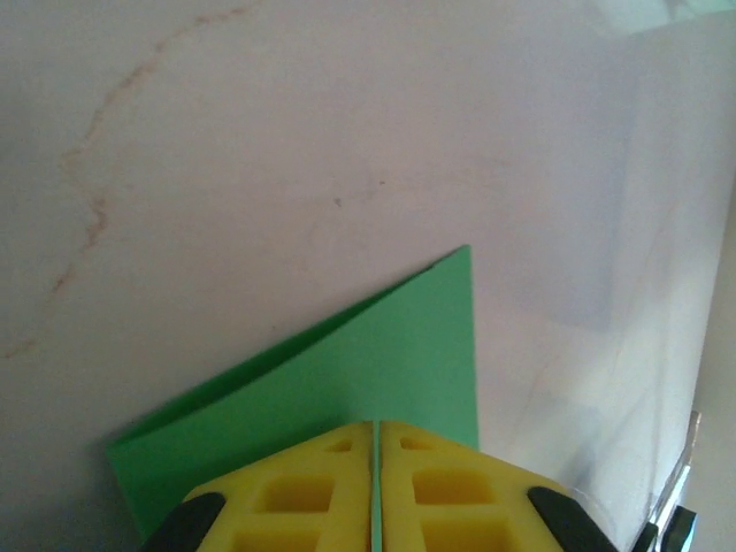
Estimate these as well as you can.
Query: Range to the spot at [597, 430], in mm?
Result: 252 mm
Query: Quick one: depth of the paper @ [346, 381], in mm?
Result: 101 mm
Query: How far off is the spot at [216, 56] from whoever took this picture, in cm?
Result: 6.8 cm
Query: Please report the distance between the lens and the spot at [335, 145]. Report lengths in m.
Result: 0.087 m
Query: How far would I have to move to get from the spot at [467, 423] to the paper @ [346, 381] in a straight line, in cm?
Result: 6.0 cm
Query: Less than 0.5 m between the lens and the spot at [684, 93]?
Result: yep
